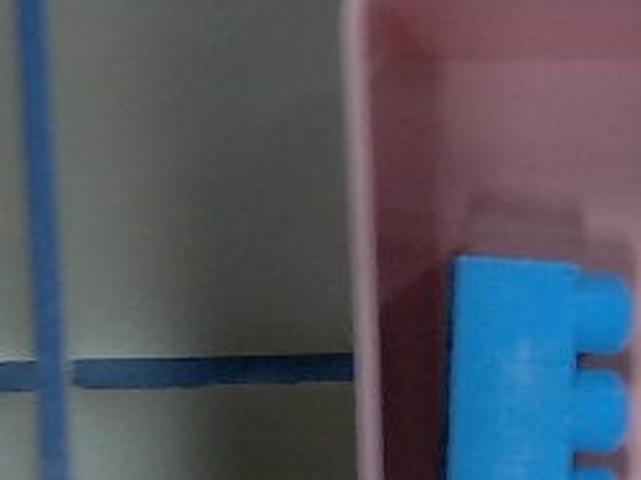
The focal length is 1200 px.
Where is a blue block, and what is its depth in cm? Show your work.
Position in the image: (525, 408)
Opposite edges: (451, 408), (627, 413)
Apparent size = √((627 - 451)² + (413 - 408)²) = 176 px
Real size ≈ 5.8 cm
Distance from the camera = focal length · real size / apparent size = 1200 · 5.8 / 176 = 39.5 cm
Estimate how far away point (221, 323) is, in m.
0.408
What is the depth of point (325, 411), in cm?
40.8
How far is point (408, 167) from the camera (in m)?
0.407
